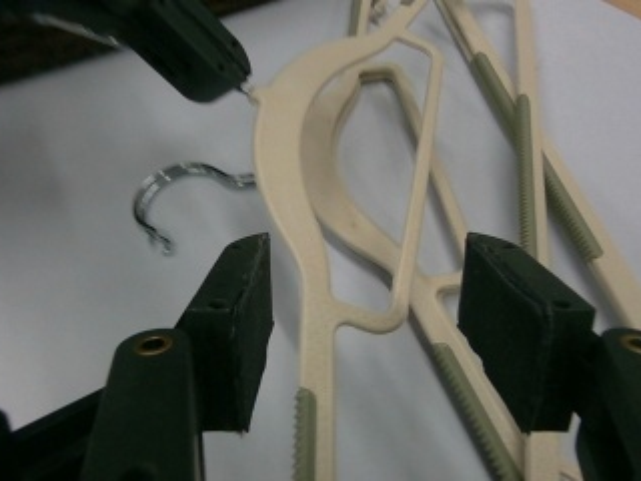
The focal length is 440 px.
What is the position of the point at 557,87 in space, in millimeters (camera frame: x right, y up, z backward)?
(142, 92, -256)

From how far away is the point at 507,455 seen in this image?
0.143 m

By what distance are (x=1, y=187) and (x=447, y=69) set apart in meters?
0.265

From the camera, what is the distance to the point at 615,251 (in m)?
0.184

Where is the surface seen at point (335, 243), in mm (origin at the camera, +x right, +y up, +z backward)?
(7, -1, -200)

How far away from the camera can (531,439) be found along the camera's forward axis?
14.6cm

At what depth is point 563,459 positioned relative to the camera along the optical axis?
0.472ft

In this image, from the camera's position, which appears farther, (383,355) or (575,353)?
(383,355)

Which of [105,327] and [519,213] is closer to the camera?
[105,327]

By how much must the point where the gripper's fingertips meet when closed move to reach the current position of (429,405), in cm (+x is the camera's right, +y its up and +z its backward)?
(2.8, -5.4, -4.5)

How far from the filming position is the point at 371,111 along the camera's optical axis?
25.2 centimetres

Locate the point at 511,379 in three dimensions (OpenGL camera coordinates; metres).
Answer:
(0.036, -0.026, -0.080)

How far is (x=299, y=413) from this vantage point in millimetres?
118

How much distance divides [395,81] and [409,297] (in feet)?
0.485

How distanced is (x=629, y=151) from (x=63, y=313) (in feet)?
0.935

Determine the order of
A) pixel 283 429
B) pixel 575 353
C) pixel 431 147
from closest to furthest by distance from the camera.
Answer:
pixel 575 353 < pixel 283 429 < pixel 431 147

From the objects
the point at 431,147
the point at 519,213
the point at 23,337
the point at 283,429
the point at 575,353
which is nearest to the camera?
the point at 575,353

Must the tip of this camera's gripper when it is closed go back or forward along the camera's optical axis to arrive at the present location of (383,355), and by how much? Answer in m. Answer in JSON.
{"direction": "forward", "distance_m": 0.057}

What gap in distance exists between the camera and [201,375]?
2.90 inches

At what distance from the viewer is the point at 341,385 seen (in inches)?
6.42

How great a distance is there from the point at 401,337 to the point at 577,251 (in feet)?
0.296

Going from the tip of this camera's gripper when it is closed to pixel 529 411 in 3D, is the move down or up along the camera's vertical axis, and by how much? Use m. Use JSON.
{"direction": "down", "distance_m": 0.024}

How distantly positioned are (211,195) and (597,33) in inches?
10.82

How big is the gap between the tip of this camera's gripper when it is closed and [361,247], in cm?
8.1

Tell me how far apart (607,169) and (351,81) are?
14.5 cm

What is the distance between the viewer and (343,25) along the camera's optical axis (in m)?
0.306

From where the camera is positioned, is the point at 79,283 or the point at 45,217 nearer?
the point at 79,283
